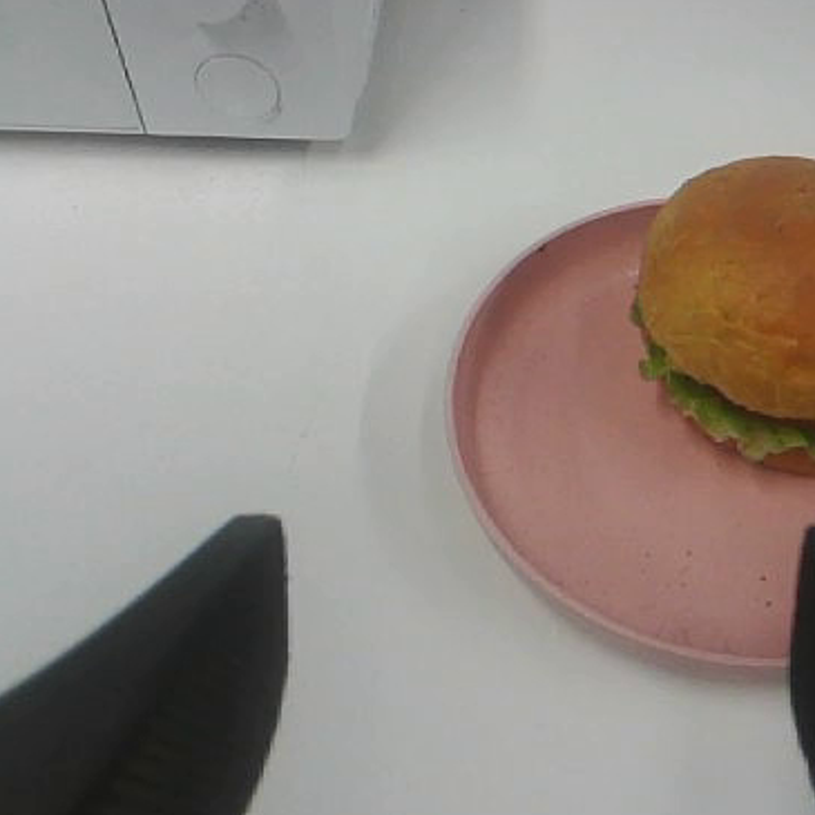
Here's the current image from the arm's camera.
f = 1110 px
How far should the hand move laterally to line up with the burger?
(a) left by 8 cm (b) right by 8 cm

(b)

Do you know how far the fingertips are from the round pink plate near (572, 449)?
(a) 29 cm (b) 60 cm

(a)

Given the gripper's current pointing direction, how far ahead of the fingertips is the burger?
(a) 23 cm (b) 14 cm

(a)

